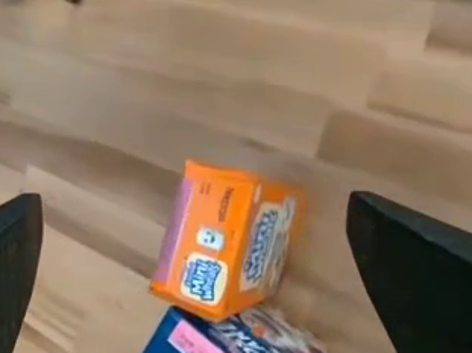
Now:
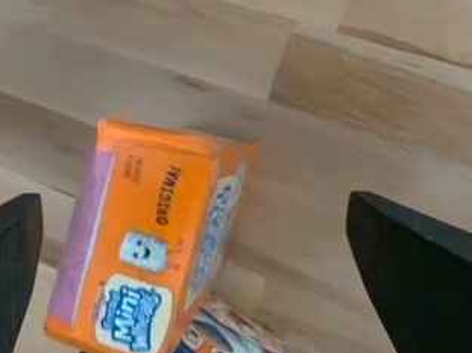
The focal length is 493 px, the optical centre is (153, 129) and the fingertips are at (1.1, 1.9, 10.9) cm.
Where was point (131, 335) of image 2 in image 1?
[202, 290]
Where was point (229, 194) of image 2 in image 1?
[278, 219]
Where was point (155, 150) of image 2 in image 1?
[219, 178]
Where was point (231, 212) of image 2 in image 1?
[282, 235]
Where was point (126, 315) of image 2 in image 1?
[199, 278]
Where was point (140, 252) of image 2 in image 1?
[208, 238]
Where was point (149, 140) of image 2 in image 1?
[216, 172]
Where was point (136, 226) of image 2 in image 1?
[206, 222]
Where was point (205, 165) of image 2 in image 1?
[249, 186]
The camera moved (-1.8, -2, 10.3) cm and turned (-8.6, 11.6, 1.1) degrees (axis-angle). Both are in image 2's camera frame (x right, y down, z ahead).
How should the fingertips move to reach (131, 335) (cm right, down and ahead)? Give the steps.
Same point in image 1: (202, 290)
Lens distortion: small
With the camera's turn undone = (202, 290) rotated by (8.6, -11.6, -1.1) degrees = (104, 211)
Parallax in y = 211 - 335 = -124 px
Pixels from centre = 211 - 129 = 82 px
Depth = (focal length · move down - pixels from centre · move ahead) / parallax = (493 · (-2) - 82 · 10.3) / (-124) = (-986 - 844.6) / (-124) = -1830.6 / (-124) = 14.8 cm
Right of the camera = (x - centre x) · depth / focal length = (131 - 153) · 14.8 / 493 = -0.7 cm
Down from the camera = (y - centre y) · depth / focal length = (335 - 129) · 14.8 / 493 = 6.2 cm
From the fingertips = (right, down, depth) - fingertips = (-0.7, 6.2, 14.8) - (1.1, 1.9, 10.9) = (-1.8, 4.3, 3.9) cm
Between the fingers? no
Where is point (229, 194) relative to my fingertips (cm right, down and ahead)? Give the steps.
Same point in image 1: (278, 219)
Lens distortion: small
With the camera's turn undone = (278, 219) rotated by (8.6, -11.6, -1.1) degrees = (175, 141)
Parallax in x = 175 - 229 = -54 px
Pixels from centre = 175 - 153 = 22 px
Depth = (focal length · move right - pixels from centre · move ahead) / parallax = (493 · (-1.8) - 22 · 10.3) / (-54) = (-887.4 - 226.6) / (-54) = -1114 / (-54) = 20.6 cm
Right of the camera = (x - centre x) · depth / focal length = (229 - 153) · 20.6 / 493 = 3.2 cm
Down from the camera = (y - centre y) · depth / focal length = (194 - 129) · 20.6 / 493 = 2.7 cm
From the fingertips = (right, down, depth) - fingertips = (3.2, 2.7, 20.6) - (1.1, 1.9, 10.9) = (2.1, 0.8, 9.7) cm
Between the fingers? no
